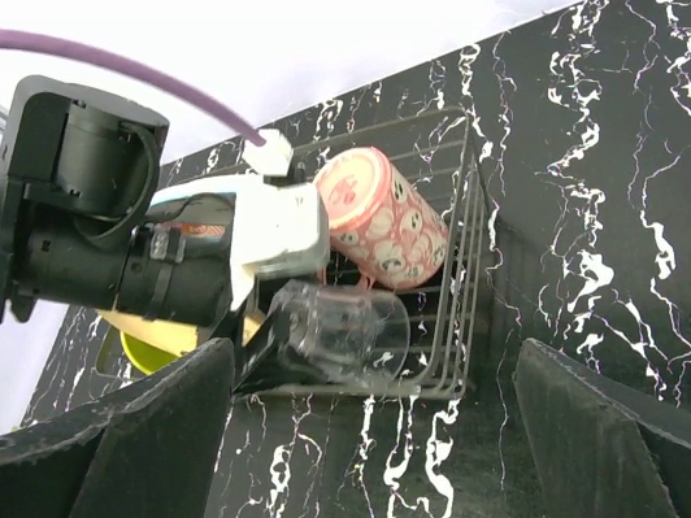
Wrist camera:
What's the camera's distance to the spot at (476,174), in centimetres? That's 53.8 centimetres.
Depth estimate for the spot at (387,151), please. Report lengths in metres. Approximately 0.641 metres.
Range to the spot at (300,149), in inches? It's roughly 29.2 inches from the lens.
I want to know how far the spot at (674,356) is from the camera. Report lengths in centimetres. 35.4 centimetres from the camera.
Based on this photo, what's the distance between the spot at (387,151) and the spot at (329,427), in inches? Just about 13.5 inches.
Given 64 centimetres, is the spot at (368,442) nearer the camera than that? Yes.
